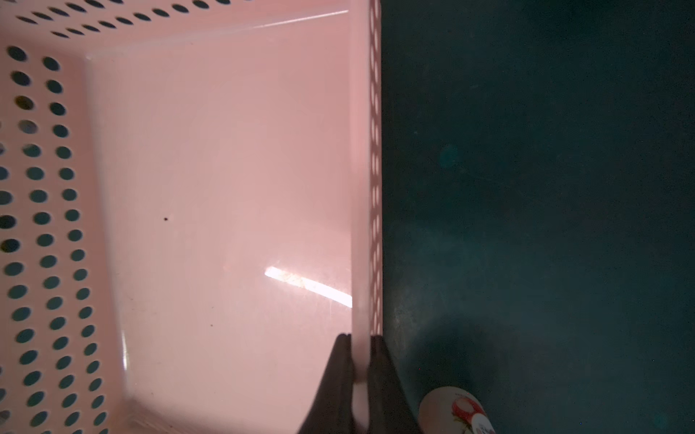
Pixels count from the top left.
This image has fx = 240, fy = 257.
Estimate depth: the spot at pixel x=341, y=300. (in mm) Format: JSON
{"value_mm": 166}
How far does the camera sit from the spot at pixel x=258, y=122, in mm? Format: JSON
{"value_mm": 162}
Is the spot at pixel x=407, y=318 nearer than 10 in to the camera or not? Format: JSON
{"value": true}
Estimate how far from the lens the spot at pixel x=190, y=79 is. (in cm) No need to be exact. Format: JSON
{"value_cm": 17}
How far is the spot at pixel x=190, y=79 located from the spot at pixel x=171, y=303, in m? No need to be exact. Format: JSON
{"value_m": 0.16}
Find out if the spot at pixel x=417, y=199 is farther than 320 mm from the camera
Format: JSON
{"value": false}
